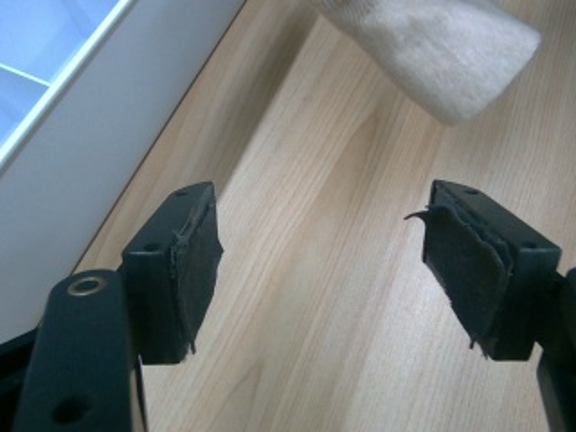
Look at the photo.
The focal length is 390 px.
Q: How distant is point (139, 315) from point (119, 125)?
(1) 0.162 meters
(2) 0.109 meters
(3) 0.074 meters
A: (2) 0.109 meters
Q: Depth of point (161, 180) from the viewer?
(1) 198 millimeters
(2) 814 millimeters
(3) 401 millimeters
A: (1) 198 millimeters
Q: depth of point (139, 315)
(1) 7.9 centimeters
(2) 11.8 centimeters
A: (1) 7.9 centimeters
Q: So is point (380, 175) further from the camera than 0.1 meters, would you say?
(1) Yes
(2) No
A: (1) Yes
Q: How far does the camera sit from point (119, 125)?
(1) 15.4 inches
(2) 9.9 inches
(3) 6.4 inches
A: (3) 6.4 inches
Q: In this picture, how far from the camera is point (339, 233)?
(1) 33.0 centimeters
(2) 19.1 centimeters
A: (2) 19.1 centimeters
